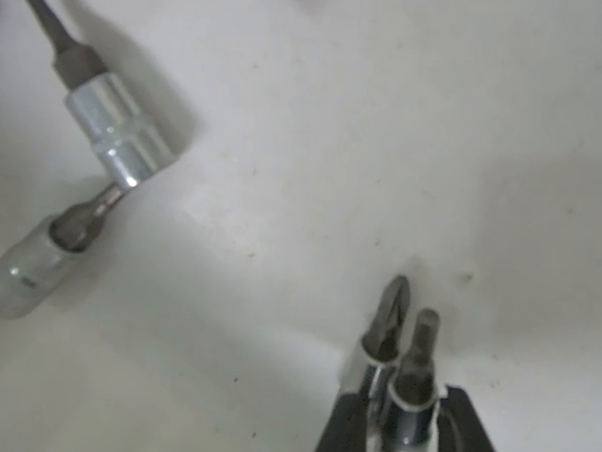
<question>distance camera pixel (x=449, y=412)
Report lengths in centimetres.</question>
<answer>8.9 centimetres.</answer>
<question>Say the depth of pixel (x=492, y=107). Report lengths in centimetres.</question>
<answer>8.5 centimetres.</answer>
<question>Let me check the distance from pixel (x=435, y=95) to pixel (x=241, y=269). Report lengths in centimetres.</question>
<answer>5.1 centimetres.</answer>
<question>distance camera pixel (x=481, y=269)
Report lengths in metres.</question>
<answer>0.100 metres.</answer>
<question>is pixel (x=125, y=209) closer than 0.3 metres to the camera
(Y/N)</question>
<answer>Y.</answer>
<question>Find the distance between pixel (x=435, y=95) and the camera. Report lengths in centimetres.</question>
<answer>8.6 centimetres.</answer>
